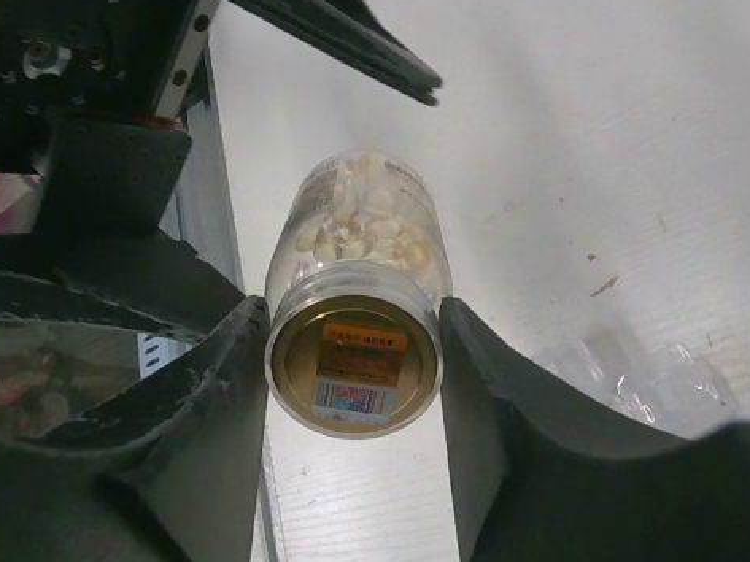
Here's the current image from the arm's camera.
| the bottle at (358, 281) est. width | 1.8 inches. |
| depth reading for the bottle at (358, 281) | 5.2 inches. |
